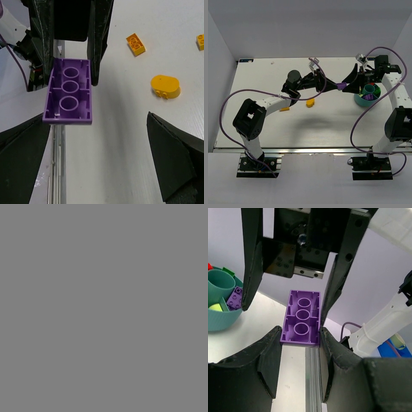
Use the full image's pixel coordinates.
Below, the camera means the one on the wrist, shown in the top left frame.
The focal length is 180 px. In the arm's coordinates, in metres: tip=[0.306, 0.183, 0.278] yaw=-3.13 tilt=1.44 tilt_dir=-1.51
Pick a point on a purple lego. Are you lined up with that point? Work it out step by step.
Purple lego: pixel (69, 91)
Going straight down, the gripper lands at: (98, 117)
Error right in the image ≈ -0.016 m
Error up in the image ≈ 0.016 m
Image right, in the arm's axes = (cos(yaw), sin(yaw)) = (cos(-3.13), sin(-3.13)) = (-1.000, -0.012)
Image up, in the arm's axes = (-sin(yaw), cos(yaw)) = (0.012, -1.000)
Move = error right × image right + error up × image up = -0.016 × (-1.000, -0.012) + 0.016 × (0.012, -1.000) = (0.016, -0.016) m
New position = tip + move = (0.306, 0.183) + (0.016, -0.016) = (0.322, 0.167) m
Length of the move = √(0.016² + (-0.016)²) = 0.023 m
Lined up (within 0.02 m)? 0.023 ≥ 0.02, so no
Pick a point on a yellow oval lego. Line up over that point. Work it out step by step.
Yellow oval lego: pixel (165, 86)
Going straight down, the gripper lands at: (98, 117)
Error right in the image ≈ 0.052 m
Error up in the image ≈ 0.161 m
Image right, in the arm's axes = (cos(yaw), sin(yaw)) = (cos(-3.13), sin(-3.13)) = (-1.000, -0.012)
Image up, in the arm's axes = (-sin(yaw), cos(yaw)) = (0.012, -1.000)
Move = error right × image right + error up × image up = 0.052 × (-1.000, -0.012) + 0.161 × (0.012, -1.000) = (-0.050, -0.162) m
New position = tip + move = (0.306, 0.183) + (-0.050, -0.162) = (0.256, 0.021) m
Length of the move = √((-0.050)² + (-0.162)²) = 0.170 m
Lined up to begin with (within 0.02 m)? 0.170 ≥ 0.02, so no
